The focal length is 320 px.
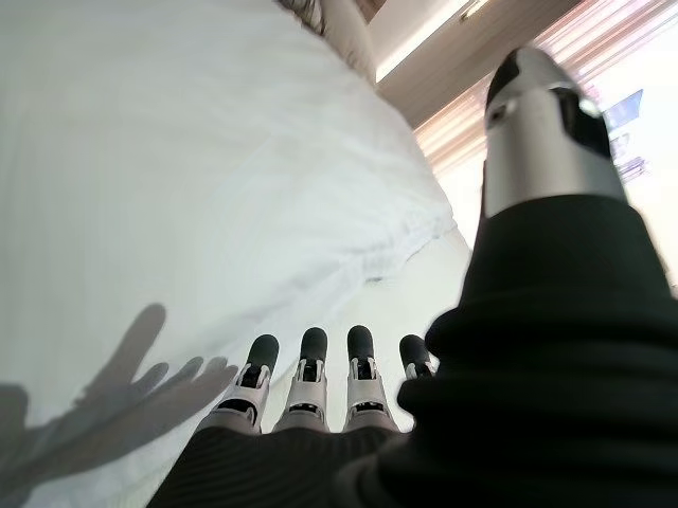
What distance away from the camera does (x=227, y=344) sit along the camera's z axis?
0.837 feet

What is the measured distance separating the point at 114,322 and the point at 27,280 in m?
0.06

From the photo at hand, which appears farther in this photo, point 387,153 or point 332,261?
point 387,153

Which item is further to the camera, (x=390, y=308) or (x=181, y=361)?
(x=390, y=308)

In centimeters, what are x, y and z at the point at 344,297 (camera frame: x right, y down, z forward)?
(1.2, 4.5, 35.6)

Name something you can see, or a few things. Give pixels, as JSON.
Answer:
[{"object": "duvet", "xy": [160, 158]}]

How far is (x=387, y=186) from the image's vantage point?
1.753ft

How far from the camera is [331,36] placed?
129.1 cm

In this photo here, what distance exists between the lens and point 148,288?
240 mm

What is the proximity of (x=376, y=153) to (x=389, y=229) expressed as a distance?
171 millimetres

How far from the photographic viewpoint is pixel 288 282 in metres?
0.31

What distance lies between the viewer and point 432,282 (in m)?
0.51

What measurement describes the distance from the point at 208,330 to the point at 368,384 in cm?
18.3

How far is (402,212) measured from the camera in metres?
0.53

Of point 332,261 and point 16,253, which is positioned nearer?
point 16,253

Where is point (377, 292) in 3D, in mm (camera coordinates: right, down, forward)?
(54, 44, 404)

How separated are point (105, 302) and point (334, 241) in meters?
0.23

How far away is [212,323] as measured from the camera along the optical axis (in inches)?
9.95
